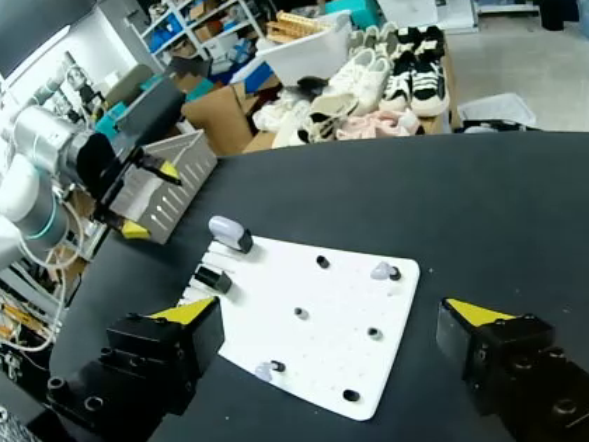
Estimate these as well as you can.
Camera-to-case at 227,230 range? Answer in centimetres. 35.8 cm.
Work out how far the surface at 427,218 is from the camera's viewpoint. Answer in centimetres. 29.5 cm.
Estimate the camera's range to the board at 310,333. Answer in centimetres. 27.6 cm.
